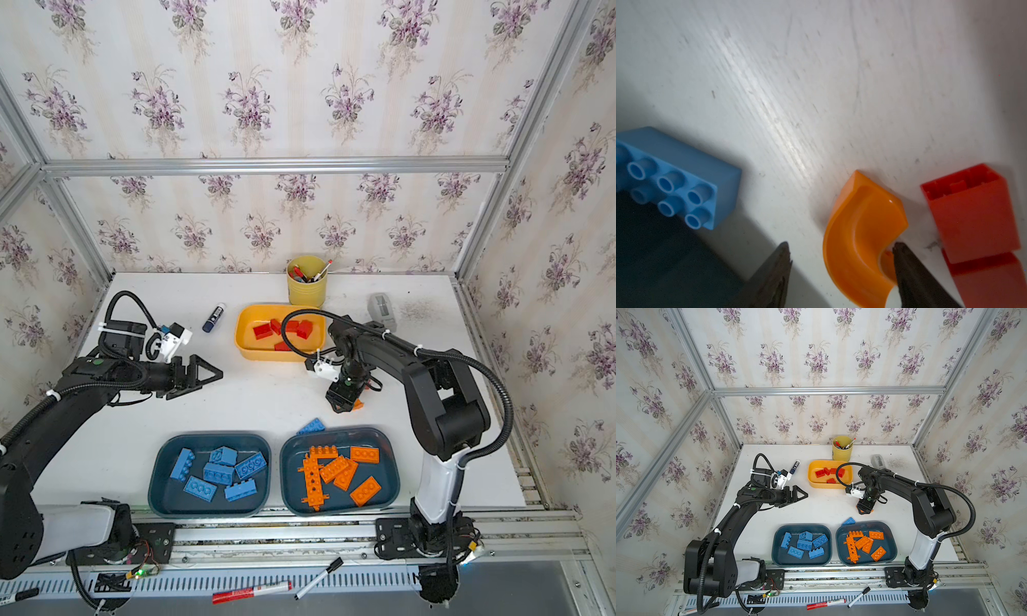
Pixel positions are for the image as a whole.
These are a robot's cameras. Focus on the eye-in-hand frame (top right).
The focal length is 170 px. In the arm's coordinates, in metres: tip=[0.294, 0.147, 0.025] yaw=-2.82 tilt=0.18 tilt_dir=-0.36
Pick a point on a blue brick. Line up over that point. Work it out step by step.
Blue brick: at (670, 173)
Spot straight below the gripper: (838, 246)
Error right in the image ≈ -0.086 m
Error up in the image ≈ 0.039 m
Image right, in the arm's axes = (cos(yaw), sin(yaw)) = (cos(-2.82), sin(-2.82)) = (-0.949, -0.316)
Image up, in the arm's axes = (-sin(yaw), cos(yaw)) = (0.316, -0.949)
Move = error right × image right + error up × image up = -0.086 × (-0.949, -0.316) + 0.039 × (0.316, -0.949) = (0.094, -0.010) m
Goal = tip + move = (0.294, 0.147) + (0.094, -0.010) = (0.388, 0.137) m
Distance to move = √(0.094² + (-0.010)²) = 0.095 m
Already lined up (within 0.02 m)? 0.095 ≥ 0.02, so no
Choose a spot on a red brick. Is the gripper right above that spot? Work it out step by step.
Red brick: at (972, 213)
Spot straight below the gripper: (838, 246)
Error right in the image ≈ 0.062 m
Error up in the image ≈ 0.028 m
Image right, in the arm's axes = (cos(yaw), sin(yaw)) = (cos(-2.82), sin(-2.82)) = (-0.949, -0.316)
Image up, in the arm's axes = (-sin(yaw), cos(yaw)) = (0.316, -0.949)
Move = error right × image right + error up × image up = 0.062 × (-0.949, -0.316) + 0.028 × (0.316, -0.949) = (-0.050, -0.046) m
Goal = tip + move = (0.294, 0.147) + (-0.050, -0.046) = (0.244, 0.101) m
Distance to move = √((-0.050)² + (-0.046)²) = 0.068 m
Lined up (within 0.02 m)? 0.068 ≥ 0.02, so no
